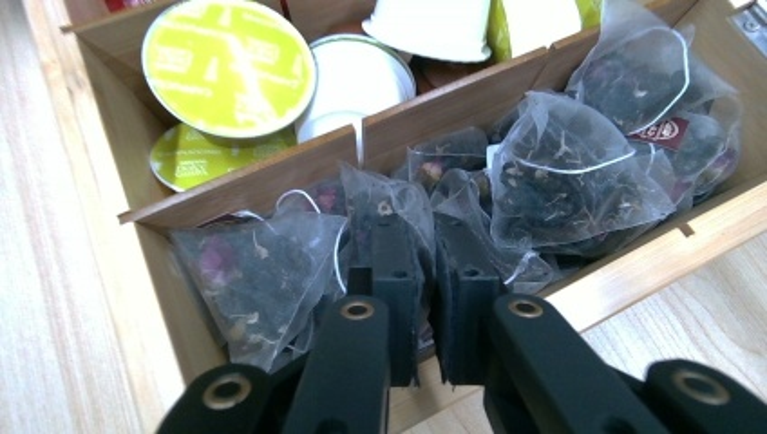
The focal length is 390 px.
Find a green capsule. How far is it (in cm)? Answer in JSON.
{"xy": [228, 66], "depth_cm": 12.5}
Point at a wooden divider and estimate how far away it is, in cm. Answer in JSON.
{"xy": [435, 109], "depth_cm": 12.5}
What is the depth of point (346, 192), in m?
0.119
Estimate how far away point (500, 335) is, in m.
0.064
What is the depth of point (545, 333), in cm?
6.0
